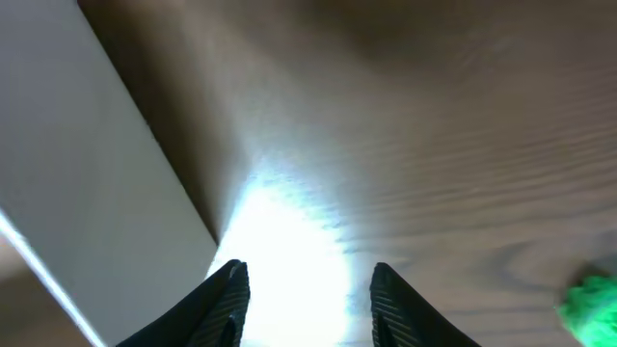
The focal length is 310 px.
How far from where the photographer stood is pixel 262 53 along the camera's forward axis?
6.67 inches

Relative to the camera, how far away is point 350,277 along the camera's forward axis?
0.21 m

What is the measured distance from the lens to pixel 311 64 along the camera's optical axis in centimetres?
17.1

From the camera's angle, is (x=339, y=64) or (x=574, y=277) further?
(x=574, y=277)

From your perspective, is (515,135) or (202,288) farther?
(515,135)

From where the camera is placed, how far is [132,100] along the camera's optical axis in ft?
0.57

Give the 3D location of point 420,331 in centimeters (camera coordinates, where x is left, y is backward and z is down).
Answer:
(-2.2, -5.9, 3.0)

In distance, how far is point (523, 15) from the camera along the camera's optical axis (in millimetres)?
164

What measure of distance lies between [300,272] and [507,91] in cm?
16.8

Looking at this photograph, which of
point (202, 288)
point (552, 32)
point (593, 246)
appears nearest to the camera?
point (202, 288)

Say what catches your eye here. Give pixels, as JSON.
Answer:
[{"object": "container wall", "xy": [88, 183]}]

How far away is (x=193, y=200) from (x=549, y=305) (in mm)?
257

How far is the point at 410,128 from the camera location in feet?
0.60

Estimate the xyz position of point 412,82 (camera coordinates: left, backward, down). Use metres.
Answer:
(-0.059, -0.174, -0.050)

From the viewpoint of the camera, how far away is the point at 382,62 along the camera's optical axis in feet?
0.56

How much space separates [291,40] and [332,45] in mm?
22

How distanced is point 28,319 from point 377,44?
0.30 meters

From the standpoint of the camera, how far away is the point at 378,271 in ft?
0.29
